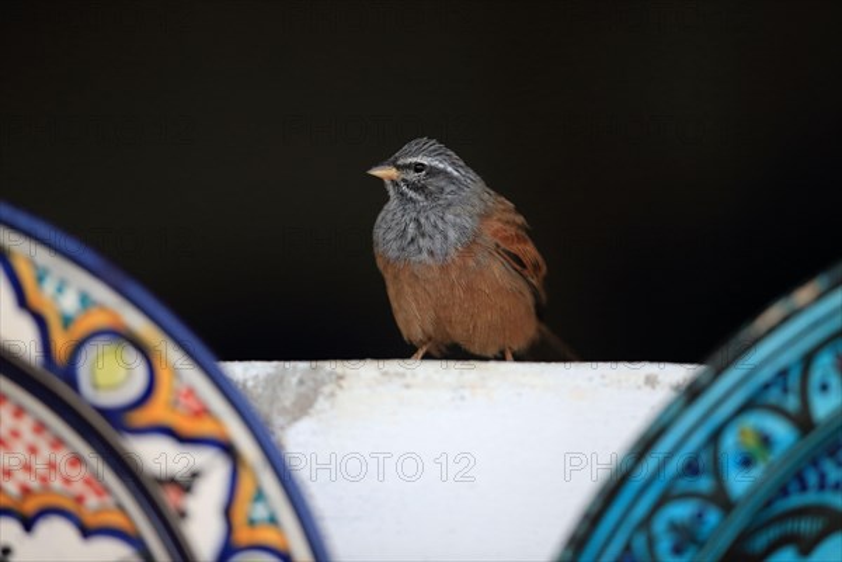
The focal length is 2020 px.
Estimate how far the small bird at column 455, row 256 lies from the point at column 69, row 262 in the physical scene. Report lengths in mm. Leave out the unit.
367

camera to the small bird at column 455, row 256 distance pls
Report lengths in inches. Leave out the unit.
32.6

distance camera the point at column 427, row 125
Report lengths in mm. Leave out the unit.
939

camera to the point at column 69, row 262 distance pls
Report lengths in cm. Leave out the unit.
47.5

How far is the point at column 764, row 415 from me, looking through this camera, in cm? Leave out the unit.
46.4

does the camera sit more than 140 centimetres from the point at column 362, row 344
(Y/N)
N

